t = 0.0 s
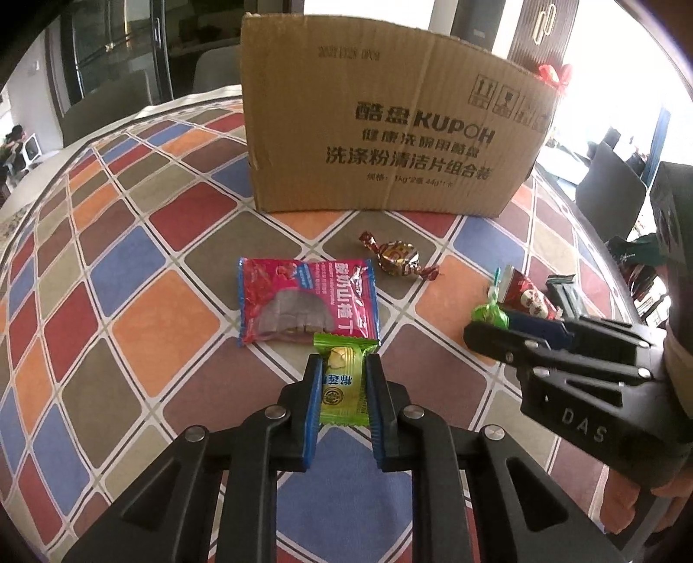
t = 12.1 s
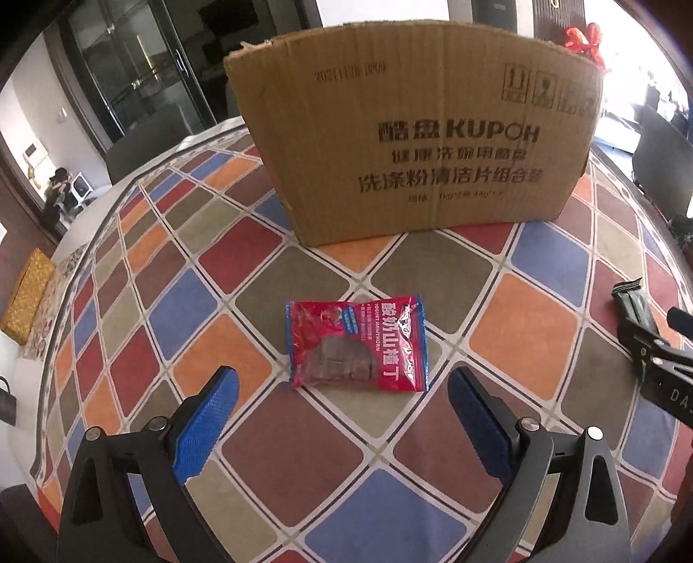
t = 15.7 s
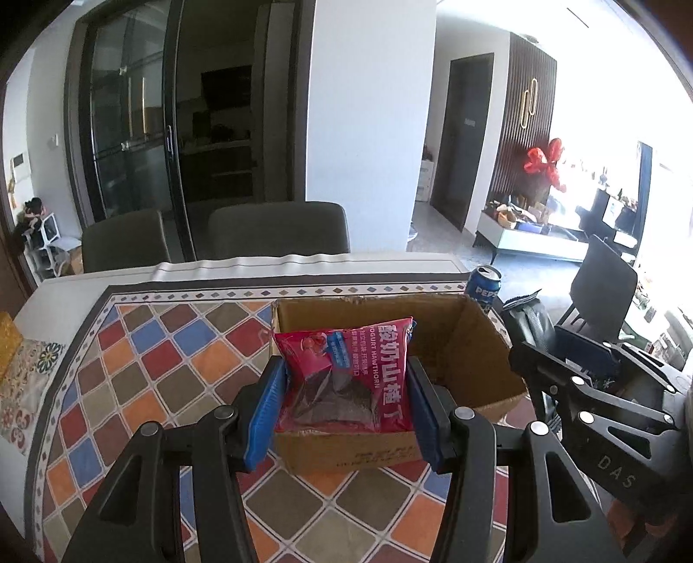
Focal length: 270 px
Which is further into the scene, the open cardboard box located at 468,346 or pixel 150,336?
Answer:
Pixel 150,336.
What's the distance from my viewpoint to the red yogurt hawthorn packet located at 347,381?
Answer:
About 0.109m.
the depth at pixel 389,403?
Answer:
About 0.105m.
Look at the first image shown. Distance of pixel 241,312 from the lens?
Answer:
About 0.145m.
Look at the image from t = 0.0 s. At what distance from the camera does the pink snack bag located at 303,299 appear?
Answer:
About 0.145m.
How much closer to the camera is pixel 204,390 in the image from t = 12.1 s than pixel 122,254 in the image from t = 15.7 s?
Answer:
0.529m.
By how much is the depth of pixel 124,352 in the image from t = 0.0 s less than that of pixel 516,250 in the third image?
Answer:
1.955m.
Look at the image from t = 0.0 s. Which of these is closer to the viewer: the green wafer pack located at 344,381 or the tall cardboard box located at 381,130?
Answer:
The green wafer pack.
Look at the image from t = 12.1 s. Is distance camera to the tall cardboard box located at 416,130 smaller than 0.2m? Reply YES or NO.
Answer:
YES.
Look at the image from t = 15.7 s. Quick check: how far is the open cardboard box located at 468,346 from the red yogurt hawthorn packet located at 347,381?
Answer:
About 0.250m.
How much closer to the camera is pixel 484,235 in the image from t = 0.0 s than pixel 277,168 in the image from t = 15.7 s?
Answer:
1.113m.
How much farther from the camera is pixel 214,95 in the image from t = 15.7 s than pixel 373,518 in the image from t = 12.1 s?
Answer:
2.165m.
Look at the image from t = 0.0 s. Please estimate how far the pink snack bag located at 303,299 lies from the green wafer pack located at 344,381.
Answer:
About 0.054m.
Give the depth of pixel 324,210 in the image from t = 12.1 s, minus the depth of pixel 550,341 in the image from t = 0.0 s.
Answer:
0.050m.
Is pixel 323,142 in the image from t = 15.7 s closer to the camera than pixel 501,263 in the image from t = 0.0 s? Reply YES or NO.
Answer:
NO.
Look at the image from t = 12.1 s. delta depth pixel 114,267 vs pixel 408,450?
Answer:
About 0.153m.
